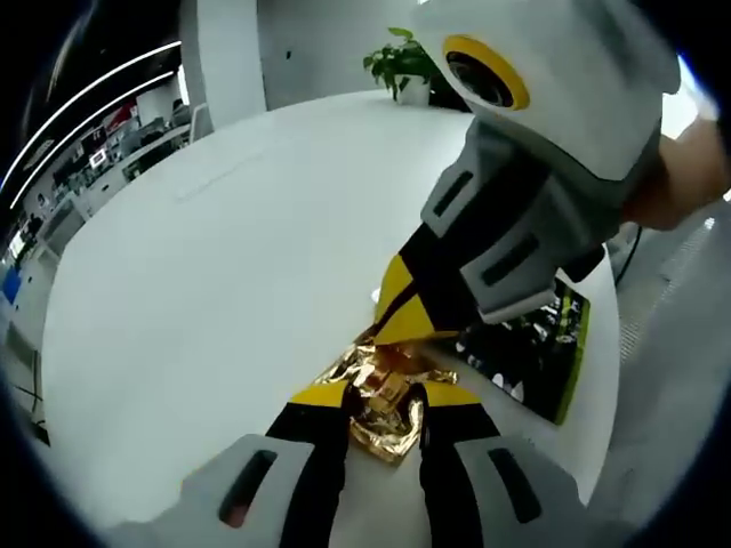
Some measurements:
Prompt: Depth of pixel (433, 136) from the viewer?
Options: 153.2 cm | 43.5 cm | 23.2 cm | 81.7 cm
Response: 43.5 cm

Prompt: Along the viewing direction, how far away is pixel (207, 421)?
Options: 17.6 cm | 10.1 cm
Response: 10.1 cm

Prompt: Compute the depth of pixel (503, 271) in camera coordinates.
Options: 8.0 cm | 4.5 cm
Response: 8.0 cm

Prompt: Pixel (561, 300) is how far from the camera?
Options: 61.1 cm | 30.6 cm | 15.3 cm
Response: 15.3 cm

Prompt: how far behind pixel (444, 372), depth-wise, is pixel (231, 218)?
Options: 11.4 cm | 17.3 cm
Response: 11.4 cm

Prompt: Depth to pixel (454, 186), please.
Options: 19.5 cm | 5.6 cm | 36.6 cm | 10.4 cm
Response: 10.4 cm

Prompt: How far apart, point to point, are pixel (503, 271) and pixel (561, 300)?
Options: 7.6 cm | 13.4 cm
Response: 13.4 cm

